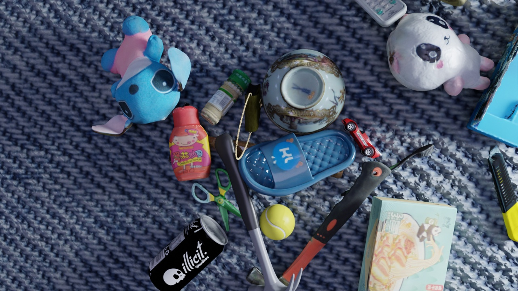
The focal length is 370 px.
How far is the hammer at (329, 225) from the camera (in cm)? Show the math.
Edges: (261, 285), (386, 166)
Physical size across the view ≈ 32.0 cm
Size in the image = √((386 - 261)² + (285 - 166)²) = 173 px
Depth = focal length × physical size / size in the image = 370 × 32.0 / 173 = 68.4 cm
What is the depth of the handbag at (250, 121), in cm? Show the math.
Edges: (258, 84), (240, 159)
Physical size across the view ≈ 12.9 cm
Size in the image = √((258 - 240)² + (159 - 84)²) = 77 px
Depth = focal length × physical size / size in the image = 370 × 12.9 / 77 = 62.0 cm
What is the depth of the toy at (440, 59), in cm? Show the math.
Edges: (388, 62), (494, 62)
Physical size across the view ≈ 17.5 cm
Size in the image = 494 - 388 = 106 px
Depth = focal length × physical size / size in the image = 370 × 17.5 / 106 = 61.1 cm
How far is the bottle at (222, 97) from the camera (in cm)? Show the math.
Edges: (245, 73), (206, 120)
Physical size across the view ≈ 11.3 cm
Size in the image = √((245 - 206)² + (120 - 73)²) = 61 px
Depth = focal length × physical size / size in the image = 370 × 11.3 / 61 = 68.5 cm
